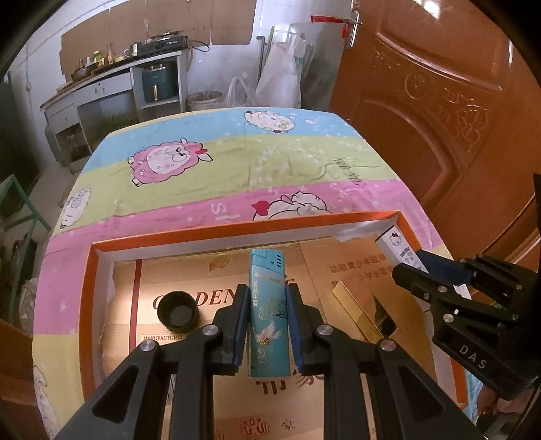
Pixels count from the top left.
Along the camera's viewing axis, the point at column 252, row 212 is 206 mm out.
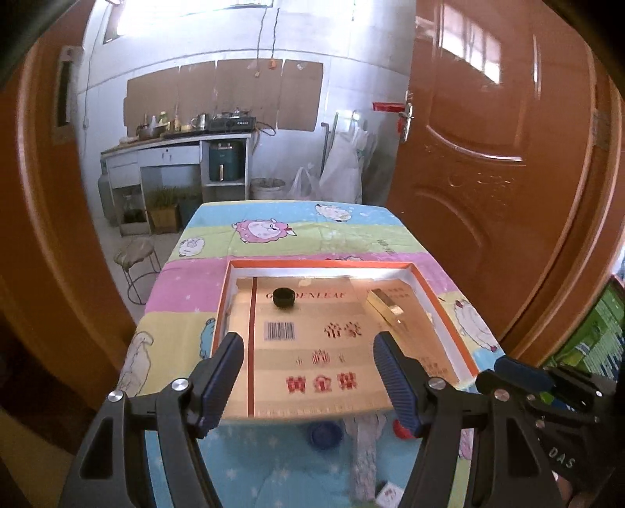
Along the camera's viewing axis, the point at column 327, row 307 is 322 mm out.
